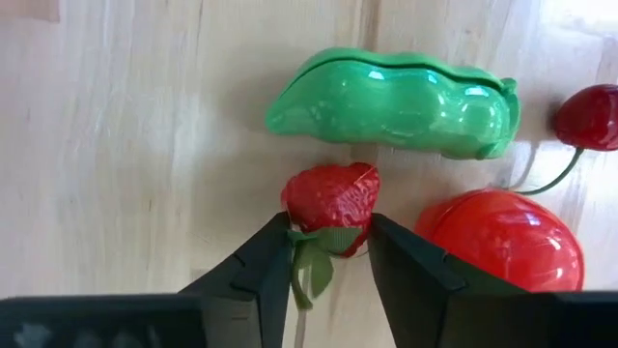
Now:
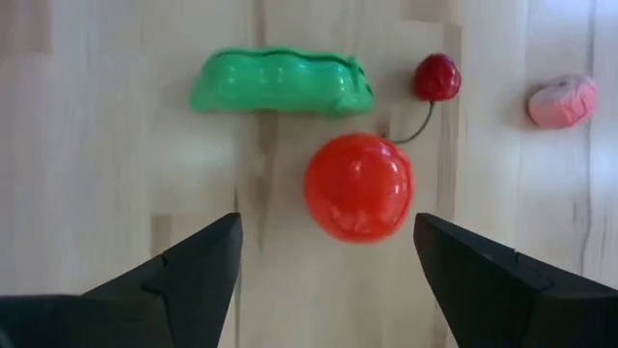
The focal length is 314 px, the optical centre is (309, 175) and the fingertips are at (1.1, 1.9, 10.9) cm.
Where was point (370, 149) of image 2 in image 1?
[521, 219]
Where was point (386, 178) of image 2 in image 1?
[547, 258]
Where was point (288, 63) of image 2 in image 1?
[429, 83]
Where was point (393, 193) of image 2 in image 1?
[554, 278]
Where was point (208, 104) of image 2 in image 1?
[296, 128]
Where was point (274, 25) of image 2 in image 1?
[390, 16]
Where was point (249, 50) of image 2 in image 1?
[370, 56]
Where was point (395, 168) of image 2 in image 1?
[558, 246]
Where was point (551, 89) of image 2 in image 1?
out of view
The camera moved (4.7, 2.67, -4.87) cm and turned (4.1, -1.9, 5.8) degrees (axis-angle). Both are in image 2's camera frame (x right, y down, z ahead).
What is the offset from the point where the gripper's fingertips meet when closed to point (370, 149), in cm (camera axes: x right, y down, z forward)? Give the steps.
Match in image 1: (521, 219)
Lens distortion: small
Without the rotation = (521, 219) rotated by (-4.1, 1.9, -5.8) degrees = (543, 220)
Disparity in x = 543 - 370 = 173 px
Pixels from centre = 543 - 309 = 234 px
Depth = (focal length · move right - pixels from centre · move ahead) / disparity = (314 · 4.7 - 234 · (-4.87)) / 173 = (1475.8 - (-1139.58)) / 173 = 2615.38 / 173 = 15.1 cm
Right of the camera = (x - centre x) · depth / focal length = (370 - 309) · 15.1 / 314 = 2.9 cm
Down from the camera = (y - centre y) · depth / focal length = (149 - 175) · 15.1 / 314 = -1.3 cm
From the fingertips = (right, down, depth) - fingertips = (2.9, -1.3, 15.1) - (1.1, 1.9, 10.9) = (1.8, -3.2, 4.2) cm
Is that point where the fingertips would close? no
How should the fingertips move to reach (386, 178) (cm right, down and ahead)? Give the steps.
Match in image 1: (547, 258)
Lens distortion: small
Without the rotation = (547, 258) rotated by (-4.1, 1.9, -5.8) degrees = (577, 259)
Disparity in x = 577 - 386 = 191 px
Pixels from centre = 577 - 309 = 268 px
Depth = (focal length · move right - pixels from centre · move ahead) / disparity = (314 · 4.7 - 268 · (-4.87)) / 191 = (1475.8 - (-1305.16)) / 191 = 2780.96 / 191 = 14.6 cm
Right of the camera = (x - centre x) · depth / focal length = (386 - 309) · 14.6 / 314 = 3.6 cm
Down from the camera = (y - centre y) · depth / focal length = (178 - 175) · 14.6 / 314 = 0.1 cm
From the fingertips = (right, down, depth) - fingertips = (3.6, 0.1, 14.6) - (1.1, 1.9, 10.9) = (2.5, -1.8, 3.7) cm
Is that point where the fingertips would close? no
